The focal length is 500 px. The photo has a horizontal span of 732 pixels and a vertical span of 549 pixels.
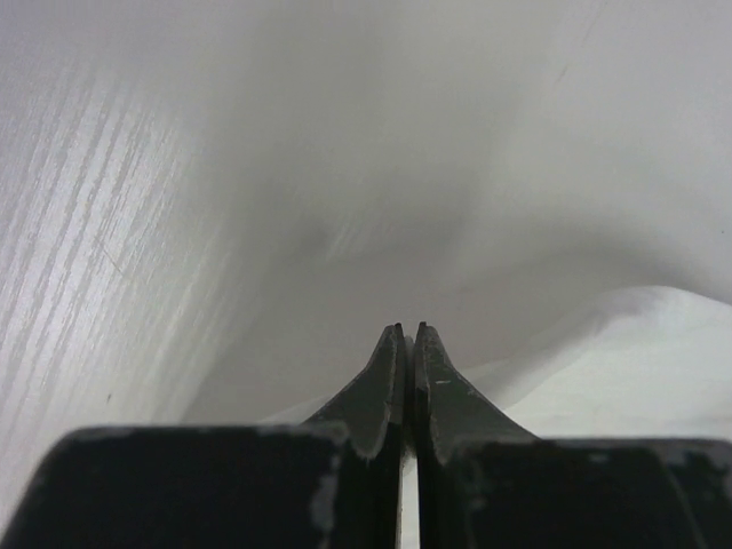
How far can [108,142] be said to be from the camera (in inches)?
6.43

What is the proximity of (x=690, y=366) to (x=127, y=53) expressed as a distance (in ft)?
1.04

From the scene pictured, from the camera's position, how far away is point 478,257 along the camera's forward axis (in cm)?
21.6

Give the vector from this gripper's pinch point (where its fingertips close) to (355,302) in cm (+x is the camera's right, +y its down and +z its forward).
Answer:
(-1.8, -0.8, 5.6)

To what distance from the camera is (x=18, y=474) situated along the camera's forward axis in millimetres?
184

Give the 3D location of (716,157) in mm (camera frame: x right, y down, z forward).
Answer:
(188, -63, 245)

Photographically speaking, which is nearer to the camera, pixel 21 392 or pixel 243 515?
pixel 243 515

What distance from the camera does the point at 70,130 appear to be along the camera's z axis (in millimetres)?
160

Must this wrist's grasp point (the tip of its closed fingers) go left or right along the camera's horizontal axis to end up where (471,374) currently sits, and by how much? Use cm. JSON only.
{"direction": "right", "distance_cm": 3.7}

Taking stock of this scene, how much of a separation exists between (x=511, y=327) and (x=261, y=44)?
15.9 centimetres

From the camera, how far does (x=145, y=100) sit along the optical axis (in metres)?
0.16

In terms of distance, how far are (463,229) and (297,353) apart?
8.6 centimetres

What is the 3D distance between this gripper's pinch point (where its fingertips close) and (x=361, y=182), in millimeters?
70

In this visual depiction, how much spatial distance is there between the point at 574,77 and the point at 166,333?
0.20 meters

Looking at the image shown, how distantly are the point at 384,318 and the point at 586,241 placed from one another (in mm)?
108

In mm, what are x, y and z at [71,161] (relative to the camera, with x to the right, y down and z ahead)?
(-90, -35, 162)

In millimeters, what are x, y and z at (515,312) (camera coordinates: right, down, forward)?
(72, 18, 231)

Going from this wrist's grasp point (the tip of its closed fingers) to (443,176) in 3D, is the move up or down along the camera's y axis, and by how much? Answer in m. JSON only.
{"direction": "up", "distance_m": 0.059}

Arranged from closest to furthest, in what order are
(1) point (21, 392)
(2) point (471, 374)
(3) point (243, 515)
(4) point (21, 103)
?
(3) point (243, 515) < (4) point (21, 103) < (1) point (21, 392) < (2) point (471, 374)

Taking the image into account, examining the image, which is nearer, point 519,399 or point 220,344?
point 220,344

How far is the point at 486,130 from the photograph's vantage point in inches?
7.90

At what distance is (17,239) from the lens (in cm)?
16.4

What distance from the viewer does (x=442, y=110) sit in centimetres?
19.2

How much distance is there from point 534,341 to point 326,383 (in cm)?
10.5

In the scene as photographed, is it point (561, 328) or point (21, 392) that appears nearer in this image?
point (21, 392)

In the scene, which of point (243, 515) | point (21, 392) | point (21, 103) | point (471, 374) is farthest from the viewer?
point (471, 374)

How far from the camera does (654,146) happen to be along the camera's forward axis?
0.23m
